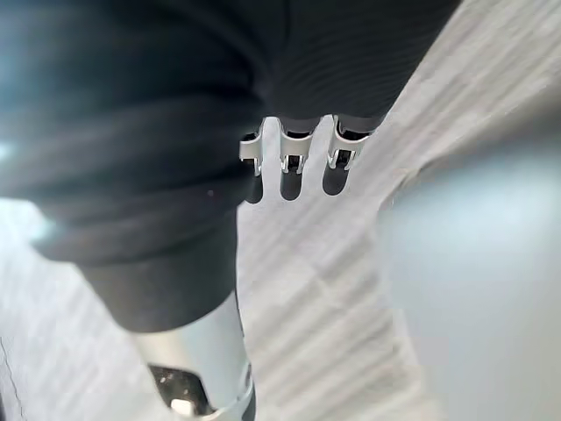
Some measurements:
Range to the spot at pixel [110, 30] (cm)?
Roughly 3.3 centimeters.

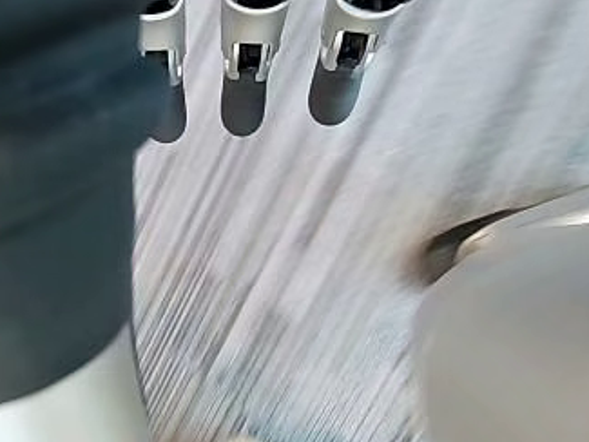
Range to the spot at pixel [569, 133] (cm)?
Roughly 54.6 centimeters.

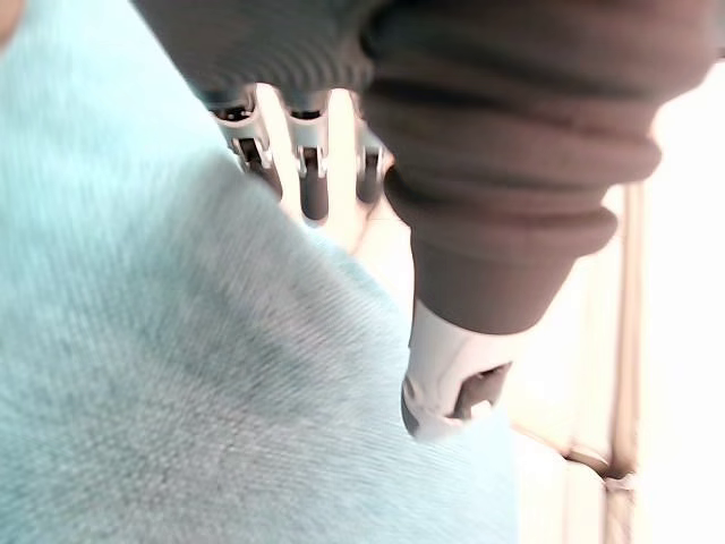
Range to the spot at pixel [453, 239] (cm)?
Roughly 6.0 centimeters.

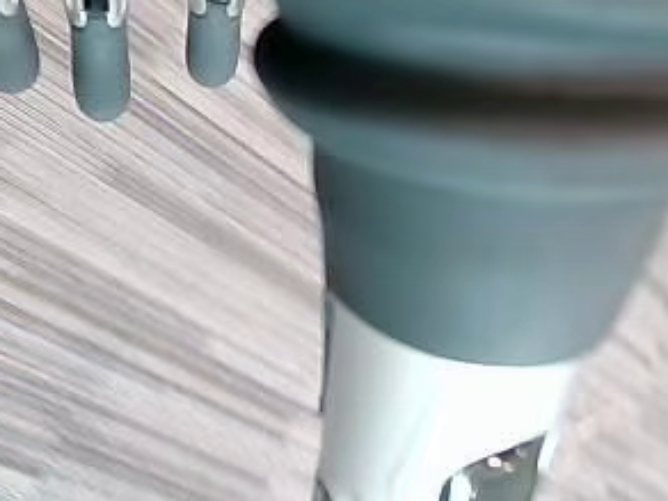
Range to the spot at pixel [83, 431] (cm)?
Roughly 60.5 centimeters.

